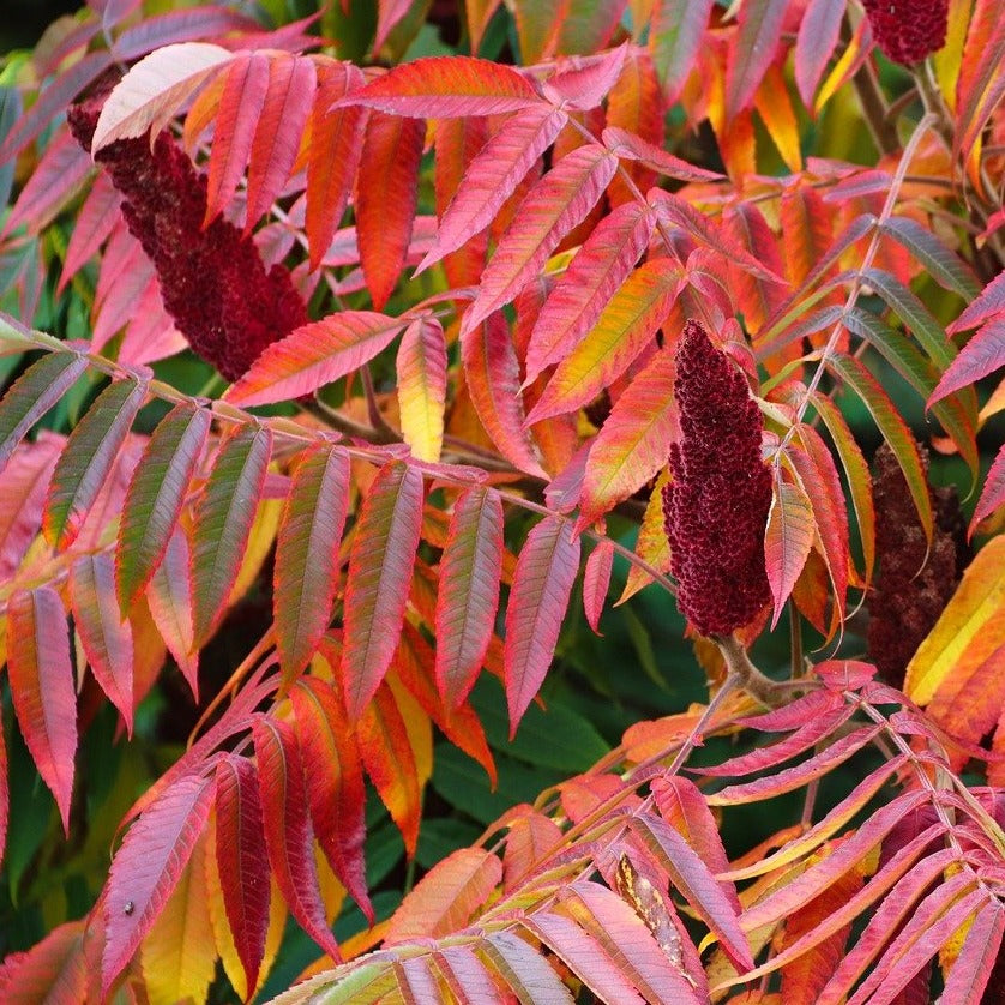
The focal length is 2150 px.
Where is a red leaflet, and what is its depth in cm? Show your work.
Location: (380, 579)
Endpoints: (354, 718), (399, 462)
Size in pixels = √((399 − 354)² + (718 − 462)²) = 260 px
True size ≈ 11.3 cm
Depth = focal length × true size / size in pixels = 2150 × 11.3 / 260 = 93.4 cm
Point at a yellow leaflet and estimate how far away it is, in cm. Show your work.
Location: (422, 389)
Endpoints: (421, 320), (423, 459)
Size in pixels = √((423 − 421)² + (459 − 320)²) = 139 px
True size ≈ 6.6 cm
Depth = focal length × true size / size in pixels = 2150 × 6.6 / 139 = 102.1 cm
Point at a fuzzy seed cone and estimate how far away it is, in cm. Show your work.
Location: (716, 492)
Endpoints: (694, 322), (723, 633)
Size in pixels = √((723 − 694)² + (633 − 322)²) = 312 px
True size ≈ 12.9 cm
Depth = focal length × true size / size in pixels = 2150 × 12.9 / 312 = 88.9 cm
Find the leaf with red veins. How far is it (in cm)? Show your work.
Location: (43, 687)
Endpoints: (29, 591), (67, 831)
Size in pixels = √((67 − 29)² + (831 − 591)²) = 243 px
True size ≈ 11.1 cm
Depth = focal length × true size / size in pixels = 2150 × 11.1 / 243 = 98.2 cm
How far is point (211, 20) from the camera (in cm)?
122.4
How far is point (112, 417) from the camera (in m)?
0.955
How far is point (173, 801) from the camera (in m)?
0.953
